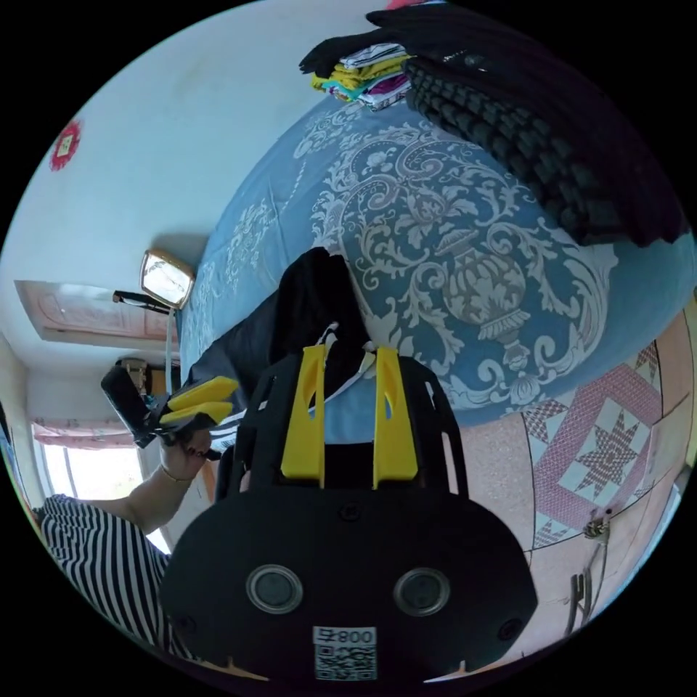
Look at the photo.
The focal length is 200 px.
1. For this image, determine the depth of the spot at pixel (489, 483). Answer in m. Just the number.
0.526
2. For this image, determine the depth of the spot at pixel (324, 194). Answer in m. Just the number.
0.271
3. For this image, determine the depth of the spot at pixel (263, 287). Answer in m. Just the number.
0.368
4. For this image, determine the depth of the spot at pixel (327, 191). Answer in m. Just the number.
0.268
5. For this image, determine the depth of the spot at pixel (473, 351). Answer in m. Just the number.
0.141
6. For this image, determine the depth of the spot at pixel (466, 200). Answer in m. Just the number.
0.142
